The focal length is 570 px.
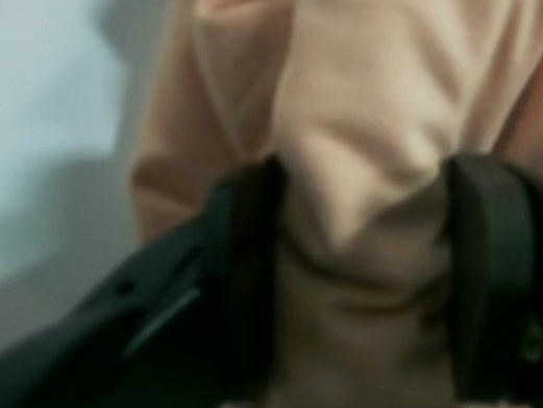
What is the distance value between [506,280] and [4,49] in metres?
0.105

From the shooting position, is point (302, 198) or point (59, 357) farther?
point (302, 198)

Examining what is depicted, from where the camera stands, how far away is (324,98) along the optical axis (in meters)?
0.096

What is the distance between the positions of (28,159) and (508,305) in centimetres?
9.8

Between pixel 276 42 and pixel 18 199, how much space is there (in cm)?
6.2

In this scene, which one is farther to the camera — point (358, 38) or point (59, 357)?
point (358, 38)

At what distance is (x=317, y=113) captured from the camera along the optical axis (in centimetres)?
9.6

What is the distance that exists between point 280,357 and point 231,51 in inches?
2.18

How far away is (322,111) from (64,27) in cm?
6.1

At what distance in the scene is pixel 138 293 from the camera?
8.3 cm

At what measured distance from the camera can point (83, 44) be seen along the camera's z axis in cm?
12.6

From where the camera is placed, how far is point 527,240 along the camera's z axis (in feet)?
0.250

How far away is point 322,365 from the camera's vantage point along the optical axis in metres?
0.099

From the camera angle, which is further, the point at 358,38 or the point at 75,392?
the point at 358,38

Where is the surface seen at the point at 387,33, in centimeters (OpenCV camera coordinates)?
(2.0, -2.9, 9.8)

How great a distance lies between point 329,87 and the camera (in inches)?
3.78

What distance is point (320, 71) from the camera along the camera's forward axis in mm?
97

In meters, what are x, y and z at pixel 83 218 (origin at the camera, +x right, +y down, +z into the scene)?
(-0.038, 0.003, 0.127)

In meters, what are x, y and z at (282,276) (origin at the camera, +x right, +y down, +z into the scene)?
(0.002, 0.013, 0.100)

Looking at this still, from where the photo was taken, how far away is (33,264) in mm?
126

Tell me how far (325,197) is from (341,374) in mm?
32
